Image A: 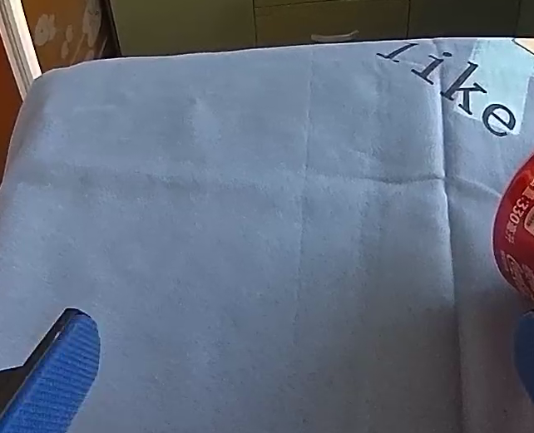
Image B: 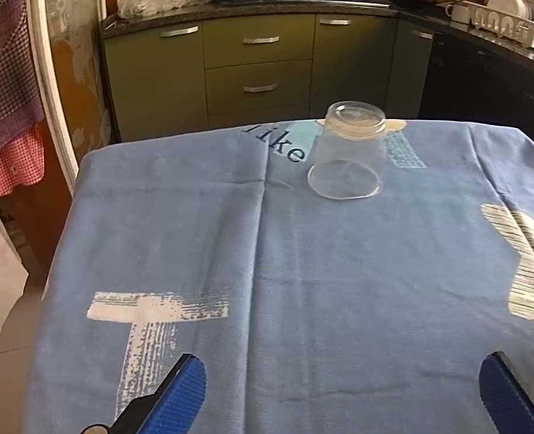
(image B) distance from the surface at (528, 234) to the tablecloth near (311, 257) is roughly 226 millimeters
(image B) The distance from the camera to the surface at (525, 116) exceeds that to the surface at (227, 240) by 556 millimeters.
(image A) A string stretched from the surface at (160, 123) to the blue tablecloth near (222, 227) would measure 74 millimeters.
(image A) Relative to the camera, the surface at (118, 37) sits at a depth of 1336 millimeters.
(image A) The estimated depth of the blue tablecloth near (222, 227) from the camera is 208 millimeters.
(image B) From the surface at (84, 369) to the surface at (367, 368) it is 195 millimeters.
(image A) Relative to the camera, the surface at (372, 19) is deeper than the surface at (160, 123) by 1135 millimeters.
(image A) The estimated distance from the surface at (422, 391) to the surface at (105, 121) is 195 millimeters.
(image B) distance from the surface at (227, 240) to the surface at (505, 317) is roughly 235 millimeters
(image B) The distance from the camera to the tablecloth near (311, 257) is 286 millimeters.
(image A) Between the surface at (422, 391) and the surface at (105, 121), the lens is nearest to the surface at (422, 391).
